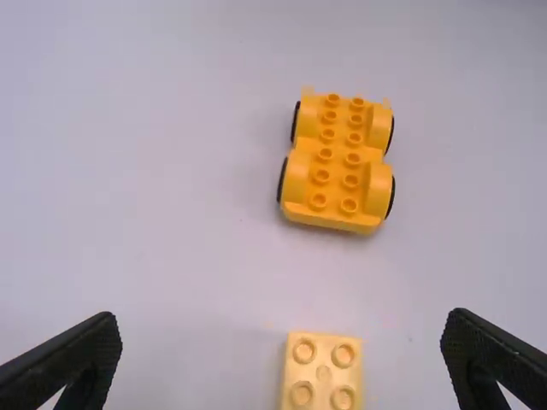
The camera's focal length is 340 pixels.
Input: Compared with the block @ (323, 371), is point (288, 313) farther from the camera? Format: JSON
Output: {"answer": true}
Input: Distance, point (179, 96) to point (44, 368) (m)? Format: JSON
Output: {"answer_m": 0.217}
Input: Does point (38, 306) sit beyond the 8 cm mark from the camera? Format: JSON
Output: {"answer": true}
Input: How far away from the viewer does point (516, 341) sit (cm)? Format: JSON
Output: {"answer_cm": 7.2}
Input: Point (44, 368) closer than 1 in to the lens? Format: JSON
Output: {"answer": false}
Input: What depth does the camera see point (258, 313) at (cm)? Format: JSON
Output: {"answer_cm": 16.6}
